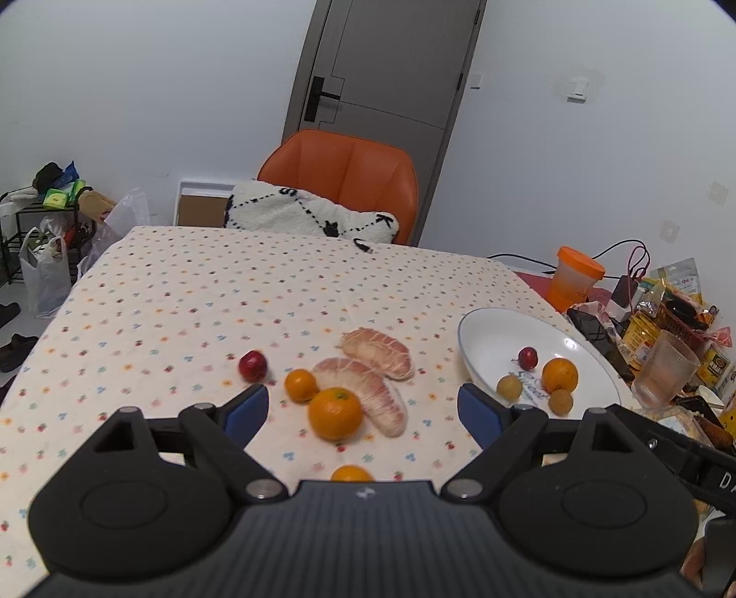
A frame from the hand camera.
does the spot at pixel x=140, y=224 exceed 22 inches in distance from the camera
Yes.
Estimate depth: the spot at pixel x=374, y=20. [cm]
126.4
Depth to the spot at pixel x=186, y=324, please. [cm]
30.1
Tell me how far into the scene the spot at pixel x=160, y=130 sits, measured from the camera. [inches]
50.9
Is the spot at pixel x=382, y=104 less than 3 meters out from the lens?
Yes.
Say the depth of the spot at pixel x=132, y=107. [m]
1.170
